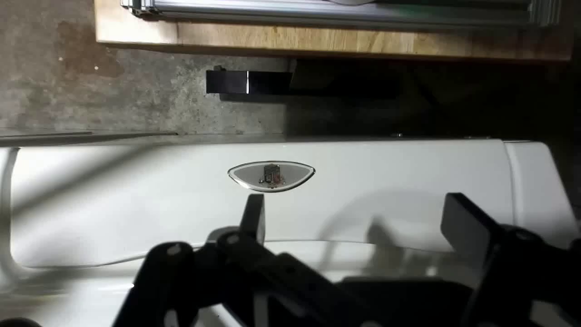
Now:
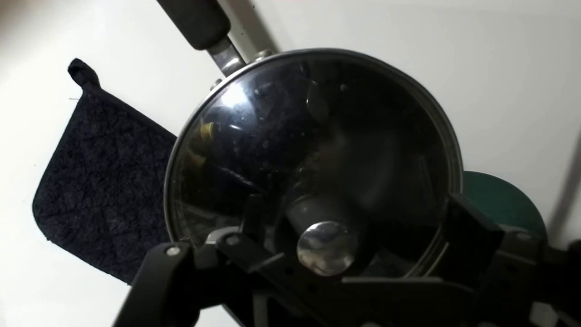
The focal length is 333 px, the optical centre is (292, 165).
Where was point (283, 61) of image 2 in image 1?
out of view
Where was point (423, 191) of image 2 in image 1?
out of view
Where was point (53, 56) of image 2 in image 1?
out of view
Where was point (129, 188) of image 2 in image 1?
out of view
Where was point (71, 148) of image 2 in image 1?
out of view
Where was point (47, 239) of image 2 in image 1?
out of view
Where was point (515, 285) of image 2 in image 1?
on the gripper
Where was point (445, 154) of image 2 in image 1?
out of view
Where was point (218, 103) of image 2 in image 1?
out of view
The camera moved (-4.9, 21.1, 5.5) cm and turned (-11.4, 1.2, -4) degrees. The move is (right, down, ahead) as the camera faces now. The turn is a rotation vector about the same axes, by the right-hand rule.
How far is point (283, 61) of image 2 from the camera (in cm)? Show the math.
In image 1: out of view, so can't triangulate
Estimated depth ≈ 18.4 cm
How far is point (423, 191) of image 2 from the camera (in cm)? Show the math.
In image 1: out of view, so can't triangulate
Estimated depth ≈ 20.6 cm
